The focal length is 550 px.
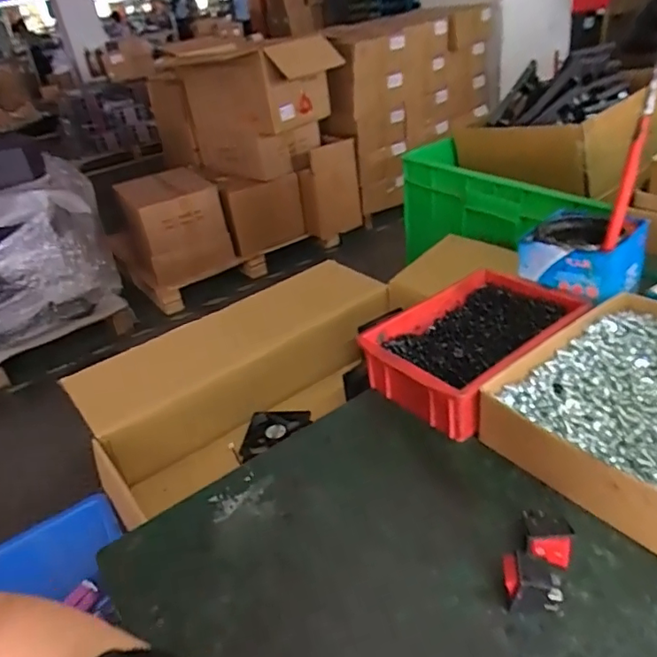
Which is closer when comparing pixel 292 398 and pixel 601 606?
pixel 601 606

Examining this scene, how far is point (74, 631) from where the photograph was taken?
0.290 meters

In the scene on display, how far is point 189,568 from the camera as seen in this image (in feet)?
1.317

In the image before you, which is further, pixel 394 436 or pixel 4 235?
pixel 4 235

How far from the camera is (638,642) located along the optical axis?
1.052 feet

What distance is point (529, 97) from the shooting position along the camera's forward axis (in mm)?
1170

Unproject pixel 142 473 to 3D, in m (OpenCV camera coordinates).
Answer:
(-0.276, 0.215, 0.818)

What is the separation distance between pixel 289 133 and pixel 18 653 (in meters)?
2.633

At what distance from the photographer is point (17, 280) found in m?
2.193

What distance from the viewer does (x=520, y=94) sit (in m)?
1.150

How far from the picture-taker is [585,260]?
0.541 metres

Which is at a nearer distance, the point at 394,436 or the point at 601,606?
the point at 601,606

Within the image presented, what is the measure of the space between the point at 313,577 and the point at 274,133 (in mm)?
2460

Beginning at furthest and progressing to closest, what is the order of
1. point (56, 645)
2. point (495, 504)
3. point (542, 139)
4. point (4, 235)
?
1. point (4, 235)
2. point (542, 139)
3. point (495, 504)
4. point (56, 645)

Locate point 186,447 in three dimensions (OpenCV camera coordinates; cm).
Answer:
(-21.7, 18.2, 84.2)

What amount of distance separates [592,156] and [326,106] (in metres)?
1.997

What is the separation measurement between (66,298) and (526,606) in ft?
7.716

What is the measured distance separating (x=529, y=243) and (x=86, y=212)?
7.070ft

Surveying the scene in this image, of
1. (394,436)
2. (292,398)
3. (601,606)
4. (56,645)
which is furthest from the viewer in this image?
(292,398)

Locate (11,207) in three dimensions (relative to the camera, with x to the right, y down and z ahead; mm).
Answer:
(-1278, -488, 2226)

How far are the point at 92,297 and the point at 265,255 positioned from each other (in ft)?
2.788

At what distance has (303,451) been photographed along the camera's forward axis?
19.32 inches

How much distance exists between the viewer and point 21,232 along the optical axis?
216.8 cm
